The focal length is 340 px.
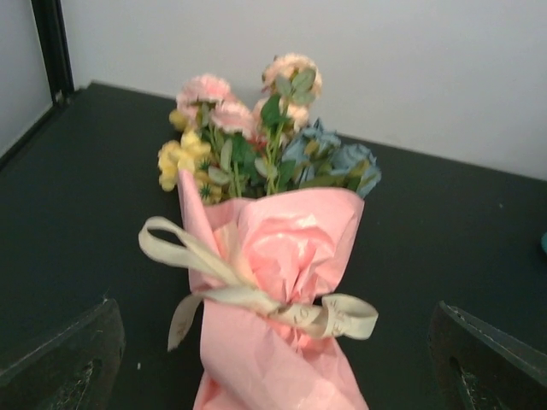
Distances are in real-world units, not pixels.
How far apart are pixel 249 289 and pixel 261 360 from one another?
7.4 centimetres

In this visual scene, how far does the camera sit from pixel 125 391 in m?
0.269

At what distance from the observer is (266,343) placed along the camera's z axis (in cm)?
23.6

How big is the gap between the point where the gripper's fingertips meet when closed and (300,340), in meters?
0.204

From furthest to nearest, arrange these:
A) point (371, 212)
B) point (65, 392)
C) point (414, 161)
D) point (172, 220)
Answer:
point (414, 161) > point (371, 212) > point (172, 220) > point (65, 392)

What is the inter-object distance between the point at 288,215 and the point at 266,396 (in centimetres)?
15.5

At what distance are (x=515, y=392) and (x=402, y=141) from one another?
0.715 metres

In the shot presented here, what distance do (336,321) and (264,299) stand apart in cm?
6.4

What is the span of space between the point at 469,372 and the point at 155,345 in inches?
11.18

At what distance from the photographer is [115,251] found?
0.361 metres

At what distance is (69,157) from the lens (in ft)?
1.465

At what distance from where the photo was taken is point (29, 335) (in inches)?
11.06

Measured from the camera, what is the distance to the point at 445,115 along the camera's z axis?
0.677 m

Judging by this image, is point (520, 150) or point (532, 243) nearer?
point (532, 243)

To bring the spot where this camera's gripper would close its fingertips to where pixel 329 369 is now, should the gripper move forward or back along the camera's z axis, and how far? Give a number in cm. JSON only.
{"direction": "forward", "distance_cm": 15.9}

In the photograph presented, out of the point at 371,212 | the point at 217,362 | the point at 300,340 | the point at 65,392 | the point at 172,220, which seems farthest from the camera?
the point at 371,212

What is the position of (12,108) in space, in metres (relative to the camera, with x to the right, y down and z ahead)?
(-0.391, -0.148, 0.493)

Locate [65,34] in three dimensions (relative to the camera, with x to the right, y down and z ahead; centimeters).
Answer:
(-35.2, -29.1, 55.7)

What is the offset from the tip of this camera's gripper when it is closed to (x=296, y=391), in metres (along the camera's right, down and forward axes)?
(0.014, 0.088, 0.123)

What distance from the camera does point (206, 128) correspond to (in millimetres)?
439

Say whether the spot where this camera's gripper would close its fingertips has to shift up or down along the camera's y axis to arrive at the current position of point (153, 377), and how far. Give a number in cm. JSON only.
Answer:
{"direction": "down", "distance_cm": 11.1}

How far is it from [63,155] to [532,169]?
3.110ft

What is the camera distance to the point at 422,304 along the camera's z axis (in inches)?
16.19

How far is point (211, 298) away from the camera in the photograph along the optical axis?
28.6 cm

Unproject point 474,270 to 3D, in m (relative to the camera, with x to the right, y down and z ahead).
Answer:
(0.291, 0.091, 0.482)

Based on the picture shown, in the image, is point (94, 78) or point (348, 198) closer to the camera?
point (348, 198)

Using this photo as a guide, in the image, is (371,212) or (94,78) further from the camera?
(94,78)
